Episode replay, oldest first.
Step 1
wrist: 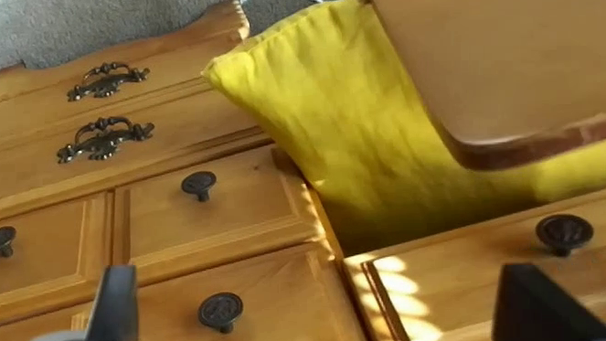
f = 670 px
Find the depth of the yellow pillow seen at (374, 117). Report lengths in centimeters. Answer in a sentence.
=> The yellow pillow seen at (374, 117) sits about 54.9 centimetres away.
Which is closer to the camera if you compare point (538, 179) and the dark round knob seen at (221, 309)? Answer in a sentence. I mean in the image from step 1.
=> It's the dark round knob seen at (221, 309).
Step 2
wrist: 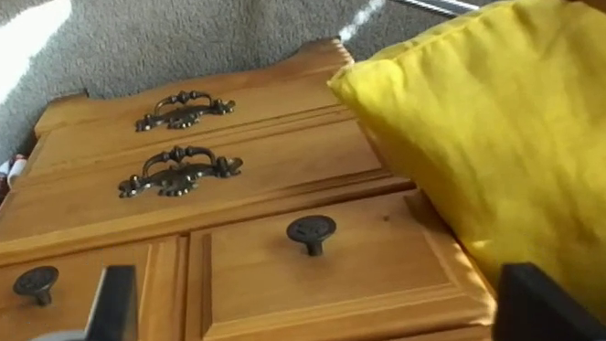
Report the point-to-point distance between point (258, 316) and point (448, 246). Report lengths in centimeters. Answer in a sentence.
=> The distance is about 12.5 centimetres.
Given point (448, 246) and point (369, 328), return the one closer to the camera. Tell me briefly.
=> Going with point (369, 328).
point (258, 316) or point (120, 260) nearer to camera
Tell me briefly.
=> Going with point (258, 316).
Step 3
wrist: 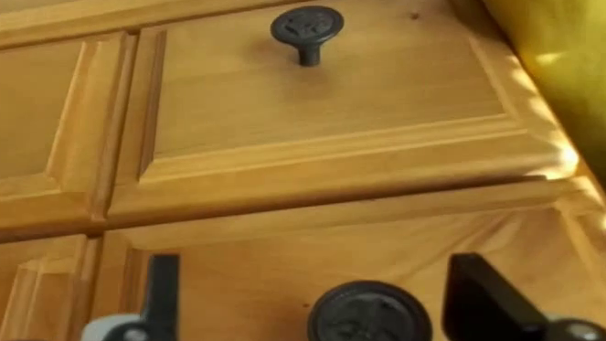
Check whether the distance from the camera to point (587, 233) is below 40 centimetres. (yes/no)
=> Yes
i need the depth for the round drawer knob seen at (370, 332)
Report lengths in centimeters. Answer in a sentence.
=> I'd estimate 18.3 centimetres.
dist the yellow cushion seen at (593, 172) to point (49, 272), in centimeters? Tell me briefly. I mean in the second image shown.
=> roughly 33.4 centimetres
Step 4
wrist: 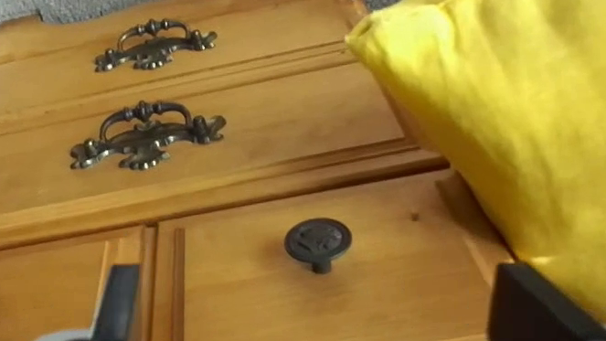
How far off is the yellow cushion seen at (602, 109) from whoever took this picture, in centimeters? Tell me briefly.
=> Depth: 28.9 centimetres.
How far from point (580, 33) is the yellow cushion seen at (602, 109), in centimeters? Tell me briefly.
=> Around 3.1 centimetres, point to point.
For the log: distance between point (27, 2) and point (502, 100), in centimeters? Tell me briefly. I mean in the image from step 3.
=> Close to 27.7 centimetres.
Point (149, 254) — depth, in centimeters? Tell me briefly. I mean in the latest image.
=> About 36.4 centimetres from the camera.
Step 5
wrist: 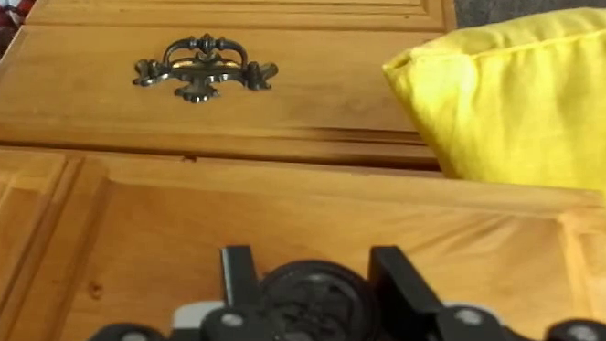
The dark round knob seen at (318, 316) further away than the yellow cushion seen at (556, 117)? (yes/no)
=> No
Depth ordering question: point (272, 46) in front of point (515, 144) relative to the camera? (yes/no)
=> No
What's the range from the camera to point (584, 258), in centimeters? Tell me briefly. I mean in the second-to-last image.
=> 32.1 centimetres, roughly.
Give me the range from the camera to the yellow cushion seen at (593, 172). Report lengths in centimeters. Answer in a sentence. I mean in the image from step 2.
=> The yellow cushion seen at (593, 172) sits about 40.4 centimetres away.
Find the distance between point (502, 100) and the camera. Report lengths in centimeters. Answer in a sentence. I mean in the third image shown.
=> The depth is 27.6 centimetres.
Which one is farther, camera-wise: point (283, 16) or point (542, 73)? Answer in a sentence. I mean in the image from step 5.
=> Point (283, 16) is deeper.
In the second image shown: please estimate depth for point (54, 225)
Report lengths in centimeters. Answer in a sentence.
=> Point (54, 225) sits about 52.6 centimetres away.
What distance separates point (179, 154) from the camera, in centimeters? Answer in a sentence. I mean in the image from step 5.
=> Point (179, 154) sits about 45.2 centimetres away.
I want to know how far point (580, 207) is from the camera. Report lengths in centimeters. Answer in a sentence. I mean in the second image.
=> It's about 41.0 centimetres away.
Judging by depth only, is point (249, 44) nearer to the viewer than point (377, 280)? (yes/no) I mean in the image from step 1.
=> No
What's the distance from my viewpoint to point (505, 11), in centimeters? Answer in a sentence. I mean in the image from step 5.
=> That's 80.9 centimetres.
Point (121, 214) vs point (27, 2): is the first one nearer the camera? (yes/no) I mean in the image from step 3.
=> Yes
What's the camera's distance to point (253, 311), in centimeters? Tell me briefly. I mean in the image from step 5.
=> Maybe 13.0 centimetres.
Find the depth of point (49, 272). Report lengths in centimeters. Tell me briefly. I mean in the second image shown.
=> Close to 42.5 centimetres.
